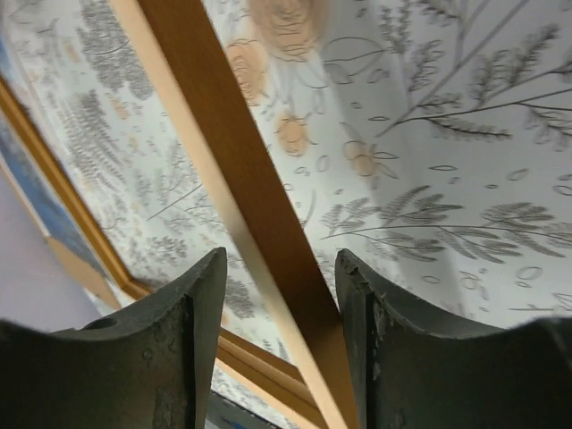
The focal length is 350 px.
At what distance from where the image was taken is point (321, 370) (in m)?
0.125

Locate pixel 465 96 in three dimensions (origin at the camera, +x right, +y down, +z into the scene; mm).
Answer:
(59, -39, 114)

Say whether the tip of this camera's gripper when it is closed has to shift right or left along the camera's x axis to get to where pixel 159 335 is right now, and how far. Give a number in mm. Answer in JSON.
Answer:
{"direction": "left", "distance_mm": 23}

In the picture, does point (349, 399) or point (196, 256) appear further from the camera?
point (196, 256)

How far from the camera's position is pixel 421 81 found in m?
0.120

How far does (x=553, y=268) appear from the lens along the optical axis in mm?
124

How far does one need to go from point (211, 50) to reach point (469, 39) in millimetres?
79

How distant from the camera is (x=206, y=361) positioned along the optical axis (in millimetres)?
111

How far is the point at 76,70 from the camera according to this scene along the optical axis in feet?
0.903

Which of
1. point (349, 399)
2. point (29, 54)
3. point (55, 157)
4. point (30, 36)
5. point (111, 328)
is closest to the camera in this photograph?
point (111, 328)

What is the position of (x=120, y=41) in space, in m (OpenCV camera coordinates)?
(-0.104, -0.110, 0.219)

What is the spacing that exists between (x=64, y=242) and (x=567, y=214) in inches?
28.95

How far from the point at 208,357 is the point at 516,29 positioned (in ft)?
0.443

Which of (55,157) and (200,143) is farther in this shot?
(55,157)

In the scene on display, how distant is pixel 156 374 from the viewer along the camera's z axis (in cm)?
6.9

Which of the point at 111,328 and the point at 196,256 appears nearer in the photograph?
the point at 111,328

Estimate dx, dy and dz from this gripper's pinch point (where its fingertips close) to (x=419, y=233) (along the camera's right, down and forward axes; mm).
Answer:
(61, -10, 3)

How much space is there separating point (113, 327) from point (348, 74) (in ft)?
0.384

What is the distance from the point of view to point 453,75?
11.3 centimetres

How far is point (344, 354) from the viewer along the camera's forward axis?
0.131m

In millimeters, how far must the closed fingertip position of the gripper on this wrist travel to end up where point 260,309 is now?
150

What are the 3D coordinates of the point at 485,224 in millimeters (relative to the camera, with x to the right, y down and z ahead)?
(76, 3, 131)

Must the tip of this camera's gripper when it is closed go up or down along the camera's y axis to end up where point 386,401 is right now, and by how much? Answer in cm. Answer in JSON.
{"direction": "down", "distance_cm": 2.5}

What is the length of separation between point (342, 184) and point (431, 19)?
76 mm

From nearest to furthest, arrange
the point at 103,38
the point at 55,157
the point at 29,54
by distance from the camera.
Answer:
the point at 103,38
the point at 29,54
the point at 55,157

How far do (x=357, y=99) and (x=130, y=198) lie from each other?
0.274m

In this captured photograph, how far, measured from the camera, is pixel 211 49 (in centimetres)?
10.6
